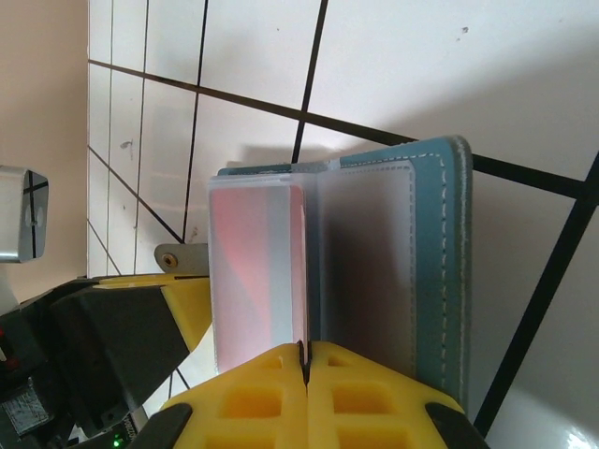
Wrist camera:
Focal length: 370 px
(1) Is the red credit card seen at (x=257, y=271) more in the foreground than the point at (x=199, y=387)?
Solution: no
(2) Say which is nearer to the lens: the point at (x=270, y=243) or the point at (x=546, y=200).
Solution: the point at (x=546, y=200)
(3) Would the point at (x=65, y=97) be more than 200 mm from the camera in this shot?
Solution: yes
